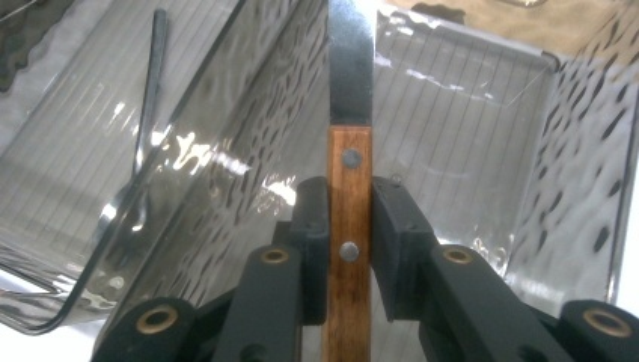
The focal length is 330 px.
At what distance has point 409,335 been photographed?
176 millimetres

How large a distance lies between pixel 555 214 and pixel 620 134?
0.143 feet

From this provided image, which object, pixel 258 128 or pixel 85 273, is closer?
pixel 85 273

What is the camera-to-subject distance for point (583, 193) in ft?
0.467

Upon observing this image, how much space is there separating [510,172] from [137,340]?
0.213 m

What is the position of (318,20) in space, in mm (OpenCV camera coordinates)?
(0, -91, 185)

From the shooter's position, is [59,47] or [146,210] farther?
[59,47]

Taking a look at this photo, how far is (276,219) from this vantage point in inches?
7.71

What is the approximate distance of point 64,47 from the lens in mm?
237

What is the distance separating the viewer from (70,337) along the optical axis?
18.3 cm

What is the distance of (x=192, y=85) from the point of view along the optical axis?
0.464 feet

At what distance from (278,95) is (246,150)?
0.112ft

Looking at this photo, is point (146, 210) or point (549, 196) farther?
point (549, 196)

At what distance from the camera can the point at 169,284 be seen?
0.137 m

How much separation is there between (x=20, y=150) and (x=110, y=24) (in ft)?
0.362

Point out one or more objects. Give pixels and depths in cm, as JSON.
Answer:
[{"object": "knife", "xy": [350, 187], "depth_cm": 8.4}]

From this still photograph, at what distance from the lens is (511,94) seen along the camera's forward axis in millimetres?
220

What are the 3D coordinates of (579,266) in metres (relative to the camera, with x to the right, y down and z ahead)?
(0.103, 0.034, 0.128)
